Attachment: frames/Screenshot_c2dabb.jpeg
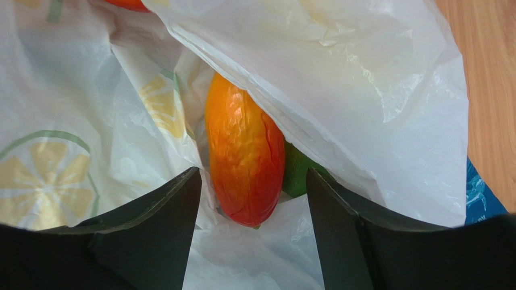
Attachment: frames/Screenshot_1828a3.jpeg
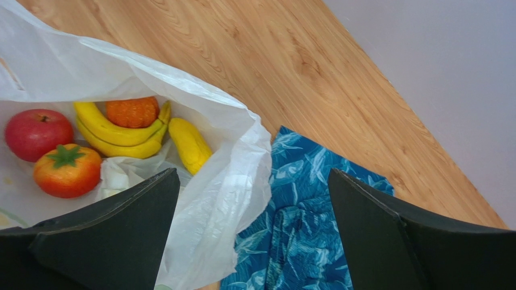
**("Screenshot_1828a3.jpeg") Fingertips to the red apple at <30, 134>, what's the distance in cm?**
37.0 centimetres.

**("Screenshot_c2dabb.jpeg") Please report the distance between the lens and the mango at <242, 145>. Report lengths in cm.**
13.7 centimetres.

